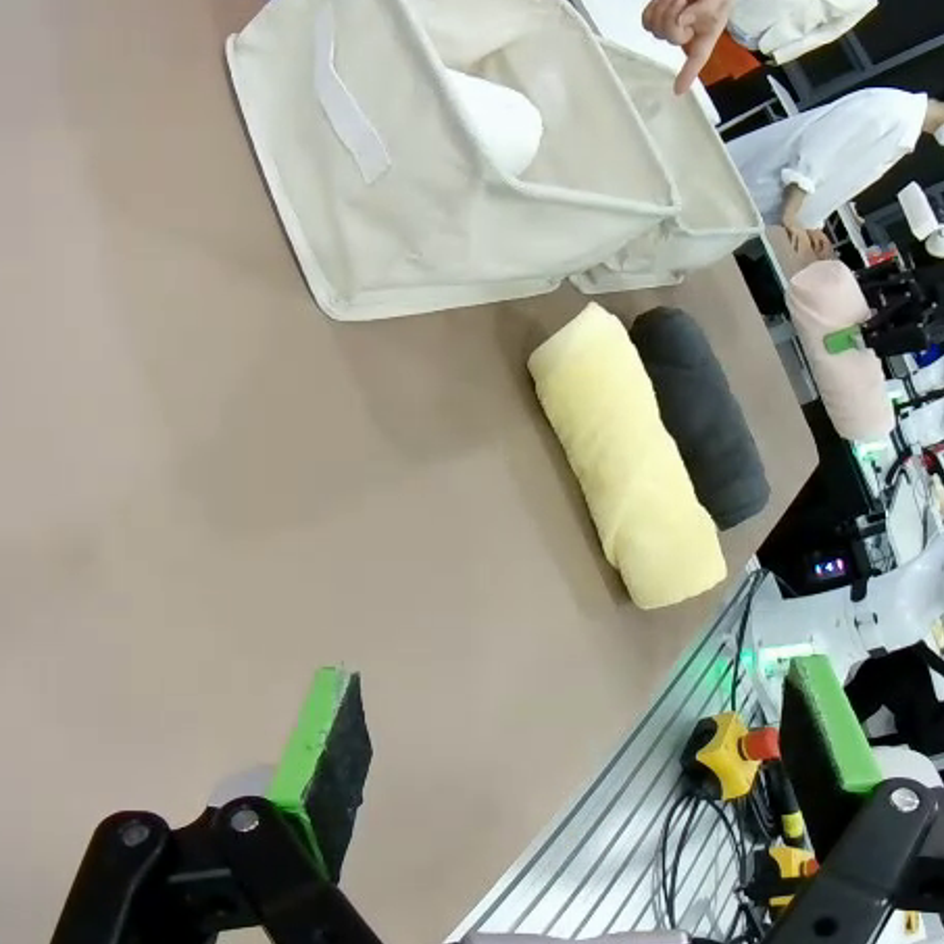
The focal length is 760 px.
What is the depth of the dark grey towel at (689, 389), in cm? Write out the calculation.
Actual span ≈ 20.9 cm
Opposite edges: (653, 309), (748, 517)
Span in the image = √((748 - 653)² + (517 - 309)²) = 229 px
Depth = focal length · actual span / span in the image = 760 · 20.9 / 229 = 69.4 cm
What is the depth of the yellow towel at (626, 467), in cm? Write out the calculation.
Actual span ≈ 20.9 cm
Opposite edges: (564, 328), (685, 596)
Span in the image = √((685 - 564)² + (596 - 328)²) = 294 px
Depth = focal length · actual span / span in the image = 760 · 20.9 / 294 = 54.0 cm
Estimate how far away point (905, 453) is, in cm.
198.9
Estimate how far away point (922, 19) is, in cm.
332.4
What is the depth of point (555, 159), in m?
0.611
